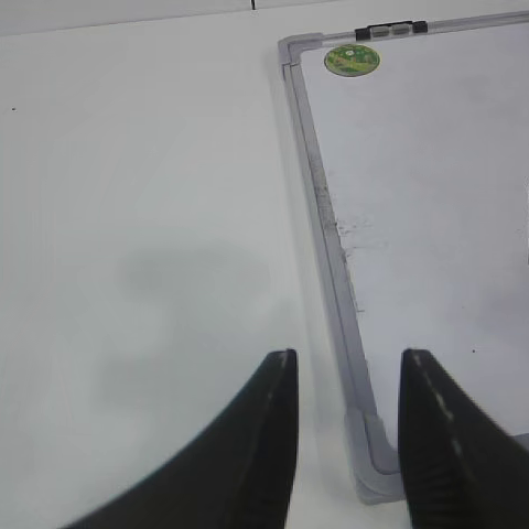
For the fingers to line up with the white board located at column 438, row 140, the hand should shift 80mm right.
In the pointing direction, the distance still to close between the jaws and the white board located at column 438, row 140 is 368mm.
